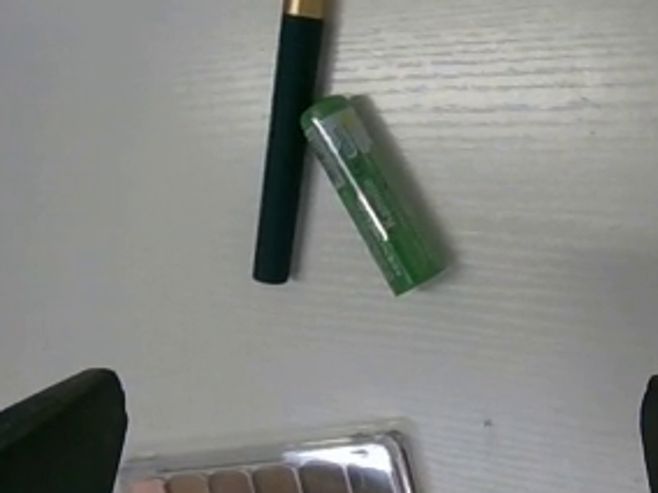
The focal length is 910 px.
Question: Depth estimate for the surface at (75, 130), please. Tell me briefly.
Answer: About 36 cm.

Question: What's the depth of the surface at (40, 359) in this frame? Tell me briefly.
Answer: The surface at (40, 359) sits about 39 cm away.

Question: Estimate how far the surface at (40, 359) lies from the surface at (652, 59) in the physical scene. Tell me briefly.
Answer: Close to 27 cm.

Question: Range to the surface at (652, 59)? Tell me briefly.
Answer: Looks like 26 cm.

Question: distance from camera to the surface at (598, 156)? Tell me briefly.
Answer: 27 cm.

Question: How far is the surface at (598, 156) to the surface at (75, 130)? Tell me briefly.
Answer: approx 20 cm

Question: What is the distance between the surface at (274, 260) and the surface at (436, 396), measured point to point? Tell me briefly.
Answer: It comes to 7 cm.

